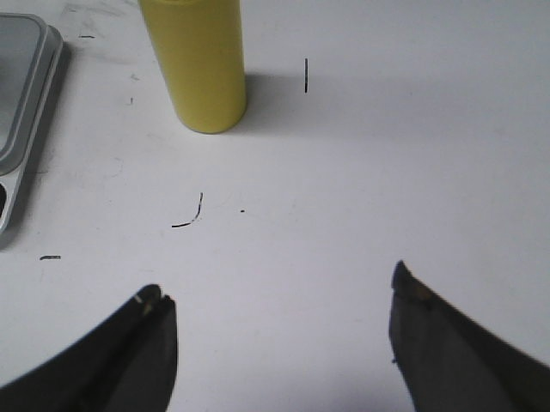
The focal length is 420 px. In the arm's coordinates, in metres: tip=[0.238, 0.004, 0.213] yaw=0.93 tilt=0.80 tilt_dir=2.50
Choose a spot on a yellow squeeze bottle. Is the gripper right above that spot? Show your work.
Yellow squeeze bottle: pixel (195, 36)
Going straight down, the gripper lands at: (283, 362)
Gap right in the picture ≈ -0.049 m
Gap up in the picture ≈ 0.182 m
Picture right, in the arm's axes = (cos(yaw), sin(yaw)) = (cos(0.93), sin(0.93)) = (0.598, 0.802)
Picture up, in the arm's axes = (-sin(yaw), cos(yaw)) = (-0.802, 0.598)
Move = gap right · picture right + gap up · picture up = -0.049 · (0.598, 0.802) + 0.182 · (-0.802, 0.598) = (-0.175, 0.070) m
Target = tip + move = (0.238, 0.004) + (-0.175, 0.070) = (0.063, 0.074) m
Length of the move = √((-0.175)² + 0.070²) = 0.188 m
Lined up (within 0.02 m)? 0.188 ≥ 0.02, so no
